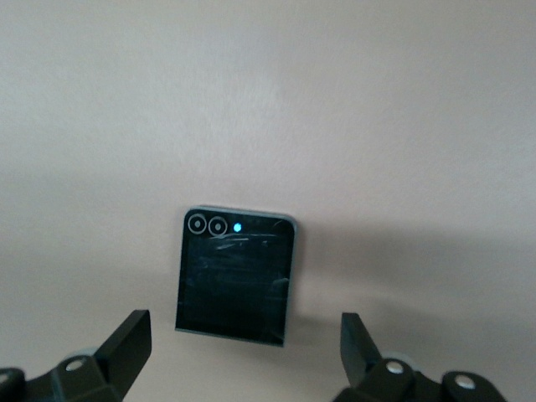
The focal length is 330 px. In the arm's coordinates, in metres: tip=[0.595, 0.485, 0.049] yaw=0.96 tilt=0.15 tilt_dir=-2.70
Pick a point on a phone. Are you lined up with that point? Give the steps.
Phone: at (236, 275)
Where the gripper would land: (262, 291)
Error right in the picture ≈ -0.017 m
Error up in the picture ≈ 0.010 m
Picture right, in the arm's axes = (cos(yaw), sin(yaw)) = (cos(0.96), sin(0.96)) = (0.574, 0.819)
Picture up, in the arm's axes = (-sin(yaw), cos(yaw)) = (-0.819, 0.574)
Move = error right × picture right + error up × picture up = -0.017 × (0.574, 0.819) + 0.010 × (-0.819, 0.574) = (-0.018, -0.008) m
Goal = tip + move = (0.595, 0.485) + (-0.018, -0.008) = (0.577, 0.477) m
Distance to move = √((-0.018)² + (-0.008)²) = 0.01970 m
Lined up (within 0.02 m)? 0.01970 < 0.02, so yes
